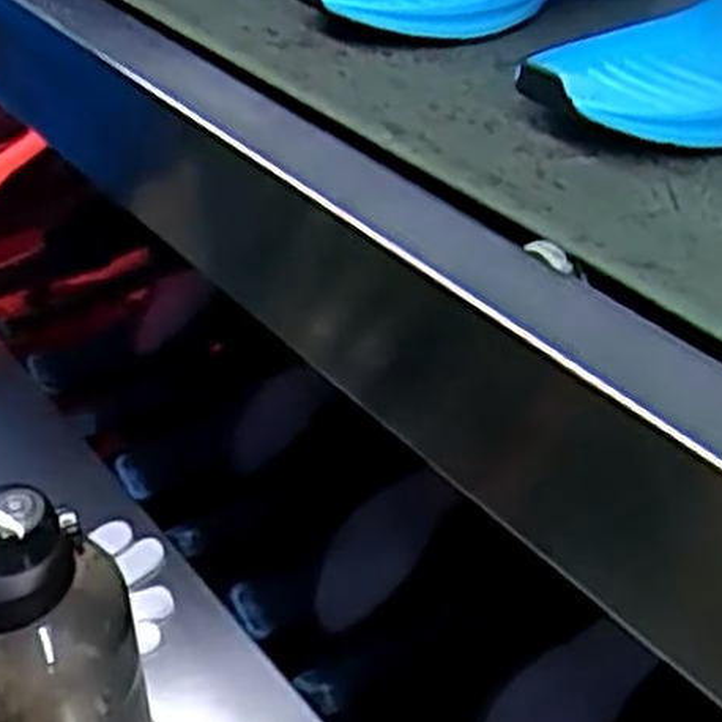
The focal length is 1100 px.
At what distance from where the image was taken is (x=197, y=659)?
30.67 inches

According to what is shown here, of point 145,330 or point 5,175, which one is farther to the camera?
point 5,175

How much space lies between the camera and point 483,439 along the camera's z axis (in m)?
0.76

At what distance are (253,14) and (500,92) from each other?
0.17m

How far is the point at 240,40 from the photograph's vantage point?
62.1 cm

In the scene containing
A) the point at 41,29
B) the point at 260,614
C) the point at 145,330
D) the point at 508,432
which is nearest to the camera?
the point at 41,29

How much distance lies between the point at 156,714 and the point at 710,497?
0.40 metres

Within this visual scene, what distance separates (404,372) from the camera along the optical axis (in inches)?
28.90

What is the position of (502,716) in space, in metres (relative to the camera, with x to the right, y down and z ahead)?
(0.099, 0.248, 0.781)

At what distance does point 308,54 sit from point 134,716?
0.43m

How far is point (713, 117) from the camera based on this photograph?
1.637ft

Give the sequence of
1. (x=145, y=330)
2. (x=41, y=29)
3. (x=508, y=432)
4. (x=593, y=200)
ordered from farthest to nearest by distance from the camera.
(x=145, y=330), (x=508, y=432), (x=41, y=29), (x=593, y=200)

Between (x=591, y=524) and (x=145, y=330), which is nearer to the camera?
(x=591, y=524)

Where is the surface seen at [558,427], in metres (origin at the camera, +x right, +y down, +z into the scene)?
(0.134, 0.045, 0.746)

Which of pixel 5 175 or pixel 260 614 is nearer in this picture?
pixel 260 614

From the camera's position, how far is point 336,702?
809 mm

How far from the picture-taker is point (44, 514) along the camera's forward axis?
0.59 meters

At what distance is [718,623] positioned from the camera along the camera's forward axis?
749 mm

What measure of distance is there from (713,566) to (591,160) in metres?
0.35

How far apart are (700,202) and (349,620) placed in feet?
1.63

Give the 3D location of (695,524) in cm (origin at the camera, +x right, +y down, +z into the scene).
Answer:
(22.6, 11.0, 74.9)

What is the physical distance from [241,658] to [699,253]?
1.554ft

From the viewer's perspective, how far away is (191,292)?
3.466 feet
